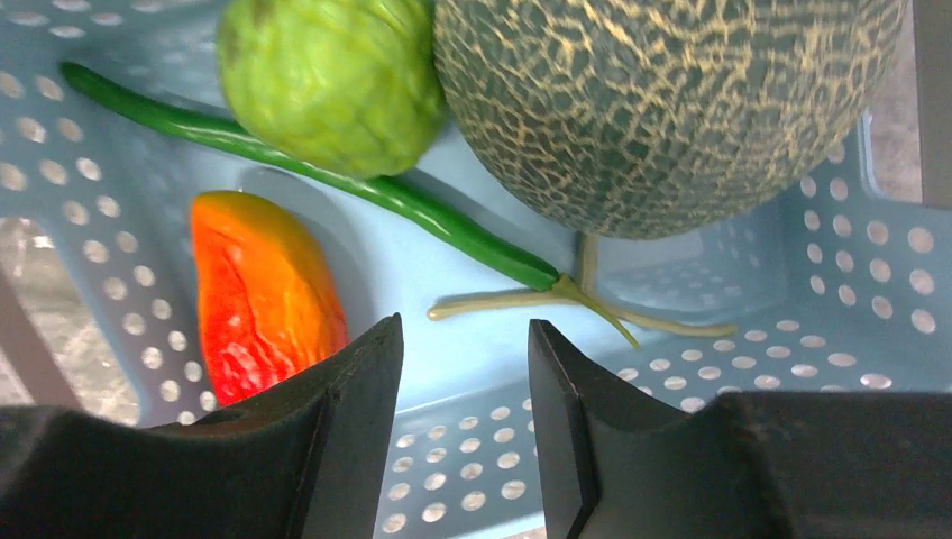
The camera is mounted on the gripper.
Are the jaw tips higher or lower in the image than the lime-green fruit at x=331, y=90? lower
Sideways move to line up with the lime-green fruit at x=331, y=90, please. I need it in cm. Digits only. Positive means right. -3.7
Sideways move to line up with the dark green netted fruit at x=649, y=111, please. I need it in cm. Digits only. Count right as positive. 3.9
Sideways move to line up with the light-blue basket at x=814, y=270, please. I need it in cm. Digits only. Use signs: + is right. 14.9
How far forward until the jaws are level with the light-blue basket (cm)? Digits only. 5.3
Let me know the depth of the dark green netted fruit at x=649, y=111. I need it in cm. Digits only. 10.0
